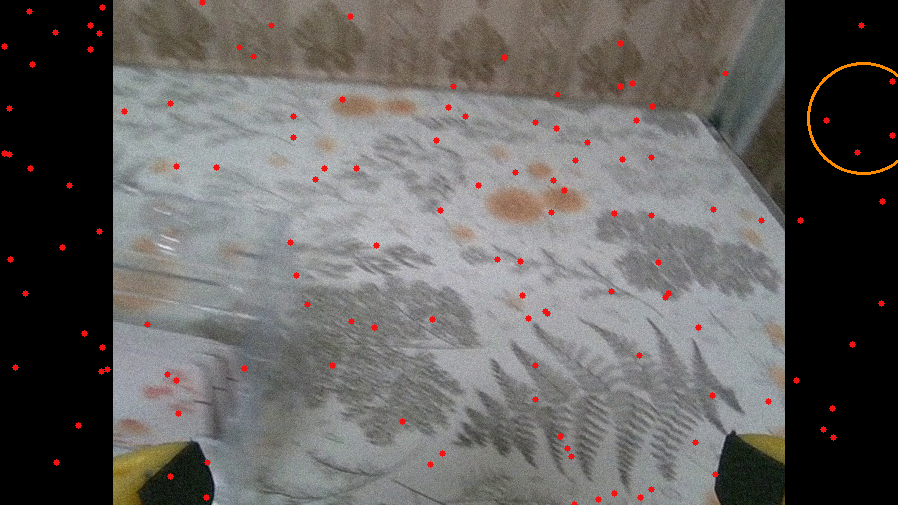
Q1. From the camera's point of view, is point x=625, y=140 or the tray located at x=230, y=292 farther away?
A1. point x=625, y=140

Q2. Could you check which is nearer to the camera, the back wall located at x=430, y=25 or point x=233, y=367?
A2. point x=233, y=367

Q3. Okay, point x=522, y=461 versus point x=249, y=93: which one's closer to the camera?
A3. point x=522, y=461

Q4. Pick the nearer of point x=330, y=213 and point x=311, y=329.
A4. point x=311, y=329

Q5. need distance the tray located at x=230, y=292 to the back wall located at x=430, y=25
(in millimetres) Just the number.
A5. 331

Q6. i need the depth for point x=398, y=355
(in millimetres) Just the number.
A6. 276

